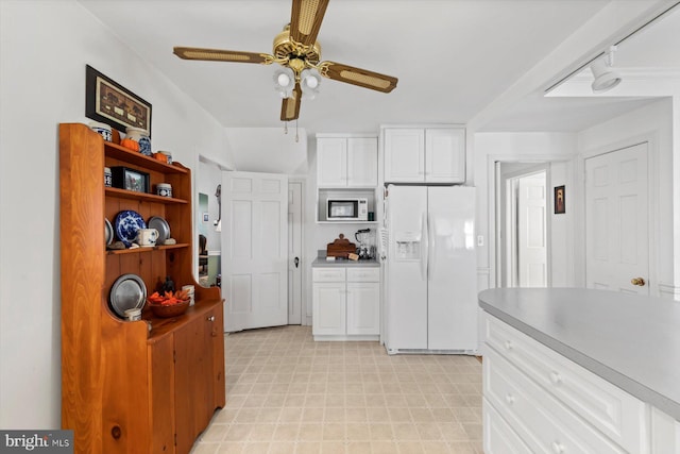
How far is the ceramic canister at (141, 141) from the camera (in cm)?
174.3
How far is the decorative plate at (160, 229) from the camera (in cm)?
205.7
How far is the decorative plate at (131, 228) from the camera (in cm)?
174.7
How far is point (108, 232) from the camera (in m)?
1.597
